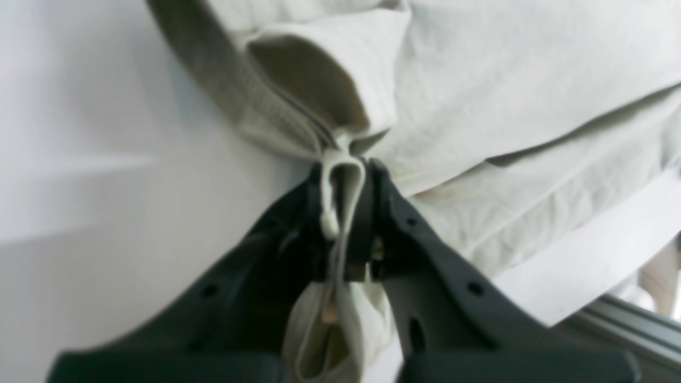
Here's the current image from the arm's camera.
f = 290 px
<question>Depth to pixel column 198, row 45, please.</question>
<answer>~99 mm.</answer>
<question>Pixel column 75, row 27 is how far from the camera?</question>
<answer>~91 mm.</answer>
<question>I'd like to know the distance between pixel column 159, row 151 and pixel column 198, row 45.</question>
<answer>~40 mm.</answer>
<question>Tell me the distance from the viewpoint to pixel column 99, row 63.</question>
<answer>~95 mm.</answer>
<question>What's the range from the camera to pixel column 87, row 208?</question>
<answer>~97 mm.</answer>
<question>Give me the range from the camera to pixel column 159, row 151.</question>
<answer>~103 mm.</answer>
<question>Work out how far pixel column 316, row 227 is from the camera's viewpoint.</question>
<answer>~91 mm.</answer>
